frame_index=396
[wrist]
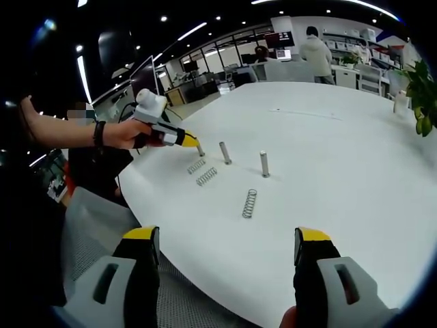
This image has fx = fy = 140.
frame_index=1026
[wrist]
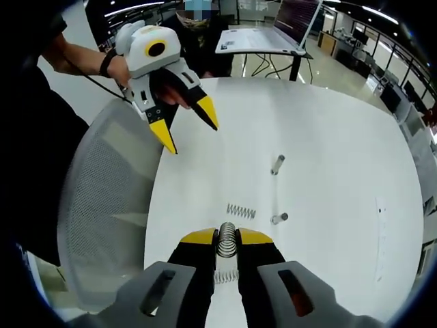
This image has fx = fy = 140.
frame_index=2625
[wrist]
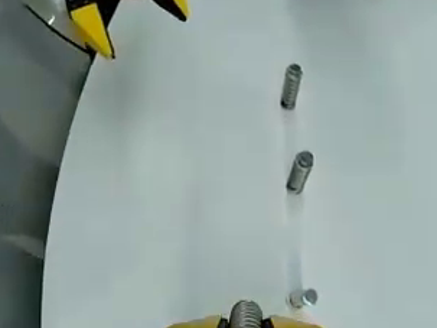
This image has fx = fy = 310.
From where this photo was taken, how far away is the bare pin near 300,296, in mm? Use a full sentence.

The bare pin near 300,296 is at a depth of 194 millimeters.

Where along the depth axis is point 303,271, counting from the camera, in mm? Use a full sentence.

From the look of it, point 303,271 is 244 millimeters from the camera.

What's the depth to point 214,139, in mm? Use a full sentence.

The distance between the lens and point 214,139 is 311 millimeters.

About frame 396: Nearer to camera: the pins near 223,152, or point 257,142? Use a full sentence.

Of point 257,142 and the pins near 223,152, the one nearer the lens is the pins near 223,152.

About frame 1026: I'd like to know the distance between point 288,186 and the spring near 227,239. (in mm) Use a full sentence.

Measured point to point, point 288,186 and the spring near 227,239 are 201 millimeters apart.

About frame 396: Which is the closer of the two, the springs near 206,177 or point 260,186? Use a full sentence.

In the comparison between the springs near 206,177 and point 260,186, the closer to the camera is point 260,186.

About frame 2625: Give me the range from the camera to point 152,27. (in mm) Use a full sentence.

Point 152,27 lies at roughly 407 millimeters from the camera.

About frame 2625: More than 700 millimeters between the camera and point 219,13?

No.

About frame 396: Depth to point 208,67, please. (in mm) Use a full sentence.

Point 208,67 lies at roughly 5005 millimeters from the camera.

